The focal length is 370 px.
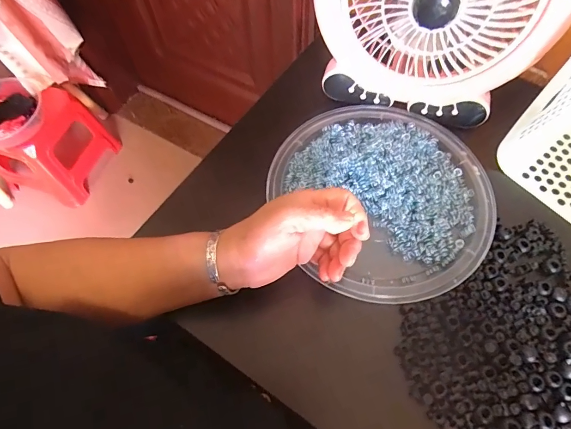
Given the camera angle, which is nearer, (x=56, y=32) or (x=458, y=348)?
(x=458, y=348)

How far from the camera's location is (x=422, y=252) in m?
0.374

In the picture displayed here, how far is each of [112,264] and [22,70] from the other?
1124 millimetres

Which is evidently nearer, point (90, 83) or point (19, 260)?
point (19, 260)

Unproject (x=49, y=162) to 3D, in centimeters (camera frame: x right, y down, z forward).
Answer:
(-73.7, -16.4, 114.0)

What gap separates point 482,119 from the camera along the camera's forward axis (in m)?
0.436

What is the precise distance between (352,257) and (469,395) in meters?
0.154

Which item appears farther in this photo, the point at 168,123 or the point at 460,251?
the point at 168,123

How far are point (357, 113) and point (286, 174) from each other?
0.404ft

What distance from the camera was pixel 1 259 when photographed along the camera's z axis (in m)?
0.315

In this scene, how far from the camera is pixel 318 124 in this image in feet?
1.459

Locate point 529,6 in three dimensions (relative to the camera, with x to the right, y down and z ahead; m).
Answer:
(0.224, -0.191, 0.336)

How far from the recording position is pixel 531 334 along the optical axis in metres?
0.334

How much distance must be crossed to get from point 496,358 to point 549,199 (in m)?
0.196

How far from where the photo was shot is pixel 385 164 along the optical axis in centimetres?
40.6

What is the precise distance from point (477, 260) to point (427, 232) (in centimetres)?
5.3

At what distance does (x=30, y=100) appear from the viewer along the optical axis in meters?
1.138

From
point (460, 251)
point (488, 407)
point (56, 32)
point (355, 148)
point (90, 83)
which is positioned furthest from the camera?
point (90, 83)

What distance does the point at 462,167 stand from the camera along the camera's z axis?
41.6 cm

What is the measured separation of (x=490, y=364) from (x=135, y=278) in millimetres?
316

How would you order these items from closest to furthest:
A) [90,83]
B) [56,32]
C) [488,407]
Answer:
[488,407] → [56,32] → [90,83]

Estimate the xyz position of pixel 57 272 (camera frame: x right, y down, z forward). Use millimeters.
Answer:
(-192, 49, 308)

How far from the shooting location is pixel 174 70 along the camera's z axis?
4.291 ft
